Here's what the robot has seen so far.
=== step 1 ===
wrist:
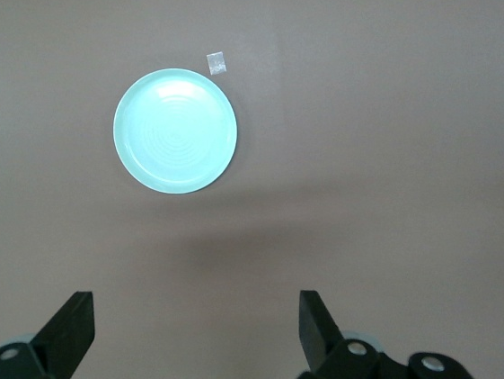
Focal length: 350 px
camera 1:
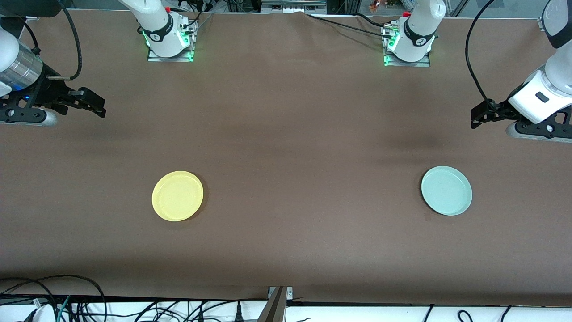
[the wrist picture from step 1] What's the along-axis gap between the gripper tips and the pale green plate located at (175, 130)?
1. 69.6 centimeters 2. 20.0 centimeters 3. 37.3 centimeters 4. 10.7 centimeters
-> 3
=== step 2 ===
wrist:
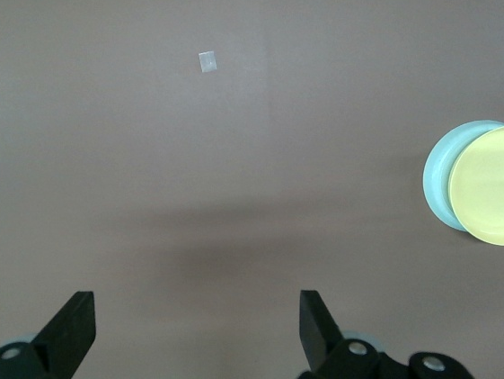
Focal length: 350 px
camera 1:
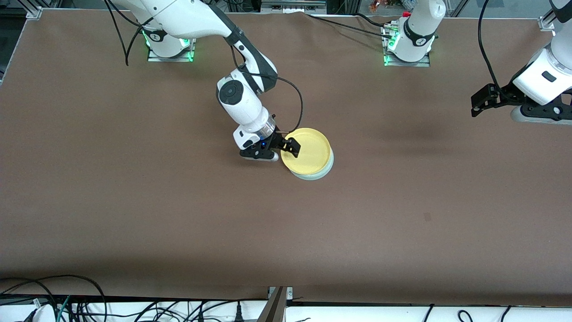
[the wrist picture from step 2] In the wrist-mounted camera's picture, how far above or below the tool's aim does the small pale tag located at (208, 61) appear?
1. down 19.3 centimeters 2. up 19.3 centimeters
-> 2
